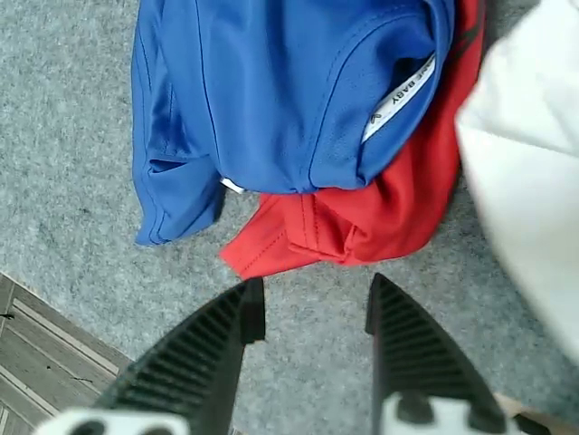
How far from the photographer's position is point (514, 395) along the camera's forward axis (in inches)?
7.42

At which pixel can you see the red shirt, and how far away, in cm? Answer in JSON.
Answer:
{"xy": [363, 226], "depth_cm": 17.0}

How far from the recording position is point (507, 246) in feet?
0.608

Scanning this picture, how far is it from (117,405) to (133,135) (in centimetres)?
21.8

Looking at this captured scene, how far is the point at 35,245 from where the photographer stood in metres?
0.306

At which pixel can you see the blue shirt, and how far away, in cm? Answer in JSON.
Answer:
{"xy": [271, 90], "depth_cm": 17.6}

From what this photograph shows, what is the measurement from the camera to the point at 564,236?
171mm

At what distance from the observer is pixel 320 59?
172 millimetres

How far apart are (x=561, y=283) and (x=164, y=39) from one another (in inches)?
8.59

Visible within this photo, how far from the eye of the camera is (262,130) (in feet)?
0.592

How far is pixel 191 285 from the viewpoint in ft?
0.842

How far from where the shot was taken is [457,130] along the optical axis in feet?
0.594

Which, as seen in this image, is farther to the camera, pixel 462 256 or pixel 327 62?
pixel 462 256

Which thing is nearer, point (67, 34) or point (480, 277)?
point (480, 277)

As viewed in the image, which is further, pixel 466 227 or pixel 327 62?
pixel 466 227

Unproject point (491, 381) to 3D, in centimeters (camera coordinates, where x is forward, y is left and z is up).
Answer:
(19.2, -9.5, -7.6)

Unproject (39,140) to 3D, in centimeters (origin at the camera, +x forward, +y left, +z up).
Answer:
(30.5, 18.5, 5.8)

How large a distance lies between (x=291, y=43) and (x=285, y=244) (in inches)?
3.91

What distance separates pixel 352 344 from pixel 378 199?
3.48 inches
